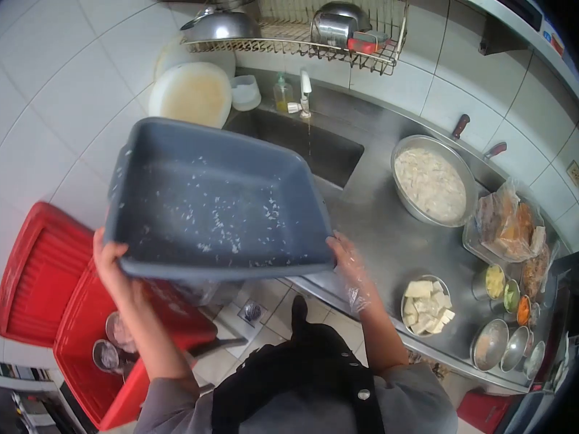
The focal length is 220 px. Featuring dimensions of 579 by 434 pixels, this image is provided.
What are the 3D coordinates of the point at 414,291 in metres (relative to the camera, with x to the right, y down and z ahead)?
(0.345, 0.201, 0.516)

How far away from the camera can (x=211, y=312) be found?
1.305 metres

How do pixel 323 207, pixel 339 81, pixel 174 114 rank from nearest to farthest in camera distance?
pixel 323 207 → pixel 174 114 → pixel 339 81

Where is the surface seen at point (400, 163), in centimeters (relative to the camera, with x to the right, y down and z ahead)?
(38.6, -18.0, 68.0)

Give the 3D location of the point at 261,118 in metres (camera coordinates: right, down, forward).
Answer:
(-0.142, -0.532, 1.116)

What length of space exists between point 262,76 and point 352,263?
2.909 ft

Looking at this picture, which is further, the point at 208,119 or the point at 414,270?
the point at 208,119

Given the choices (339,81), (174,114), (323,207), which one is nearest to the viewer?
(323,207)

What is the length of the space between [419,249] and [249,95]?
933mm

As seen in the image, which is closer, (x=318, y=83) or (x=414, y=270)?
(x=414, y=270)

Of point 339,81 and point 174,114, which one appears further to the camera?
point 339,81

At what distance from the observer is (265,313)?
137.1 cm

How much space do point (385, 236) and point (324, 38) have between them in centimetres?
58.4

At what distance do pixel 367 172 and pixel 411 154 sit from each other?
0.187 m

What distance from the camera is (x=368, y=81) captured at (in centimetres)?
71.2

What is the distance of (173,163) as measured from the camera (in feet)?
1.719

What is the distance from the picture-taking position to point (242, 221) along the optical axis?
593 millimetres

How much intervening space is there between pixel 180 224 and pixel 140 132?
249 mm

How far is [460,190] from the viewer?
63.2cm

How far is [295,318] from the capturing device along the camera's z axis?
125.5cm

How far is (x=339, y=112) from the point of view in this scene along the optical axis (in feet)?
2.756

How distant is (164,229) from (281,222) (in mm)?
339

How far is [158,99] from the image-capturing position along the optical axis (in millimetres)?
611
